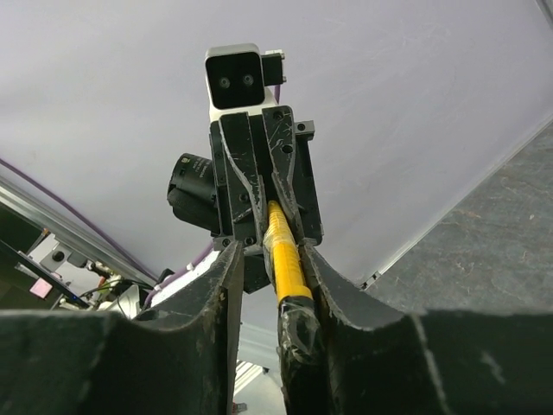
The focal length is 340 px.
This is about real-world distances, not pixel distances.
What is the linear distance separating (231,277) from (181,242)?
0.706 metres

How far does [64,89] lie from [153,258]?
388mm

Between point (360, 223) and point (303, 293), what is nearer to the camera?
point (303, 293)

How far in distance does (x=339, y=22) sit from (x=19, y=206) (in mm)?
723

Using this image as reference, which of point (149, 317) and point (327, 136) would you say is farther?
point (327, 136)

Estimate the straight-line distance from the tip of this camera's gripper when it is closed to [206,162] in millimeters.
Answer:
198

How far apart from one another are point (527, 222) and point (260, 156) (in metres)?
0.592

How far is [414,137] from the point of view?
2.477 feet

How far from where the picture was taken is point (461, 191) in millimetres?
790

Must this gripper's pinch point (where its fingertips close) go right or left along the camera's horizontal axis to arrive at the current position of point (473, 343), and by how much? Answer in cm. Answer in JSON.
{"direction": "right", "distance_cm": 2.2}

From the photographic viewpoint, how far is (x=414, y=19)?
25.86 inches

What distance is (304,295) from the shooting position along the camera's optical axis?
0.093 meters

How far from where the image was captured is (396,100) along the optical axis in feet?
2.352

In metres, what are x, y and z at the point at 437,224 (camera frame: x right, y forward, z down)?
(0.368, 0.761, 0.037)

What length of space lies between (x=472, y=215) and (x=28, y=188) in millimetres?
912

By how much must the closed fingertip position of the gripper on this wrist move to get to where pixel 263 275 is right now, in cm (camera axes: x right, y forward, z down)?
(-1.0, 21.1, 5.3)

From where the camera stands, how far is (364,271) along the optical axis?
0.886m

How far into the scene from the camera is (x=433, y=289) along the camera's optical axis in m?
0.663

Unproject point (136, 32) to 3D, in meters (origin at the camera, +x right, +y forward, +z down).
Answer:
(-0.248, 0.598, -0.314)

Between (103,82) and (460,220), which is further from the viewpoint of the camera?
(460,220)

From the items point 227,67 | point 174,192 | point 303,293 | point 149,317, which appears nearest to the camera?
point 149,317

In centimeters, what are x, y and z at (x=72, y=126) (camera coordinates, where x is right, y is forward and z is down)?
(-39.1, 64.4, -15.7)

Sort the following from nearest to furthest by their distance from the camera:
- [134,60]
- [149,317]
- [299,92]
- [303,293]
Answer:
[149,317] → [303,293] → [134,60] → [299,92]

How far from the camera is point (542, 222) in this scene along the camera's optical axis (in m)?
0.581

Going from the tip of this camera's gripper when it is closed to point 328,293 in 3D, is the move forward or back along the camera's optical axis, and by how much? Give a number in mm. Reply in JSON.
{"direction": "back", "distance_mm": 61}

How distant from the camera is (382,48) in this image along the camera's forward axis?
0.672 metres
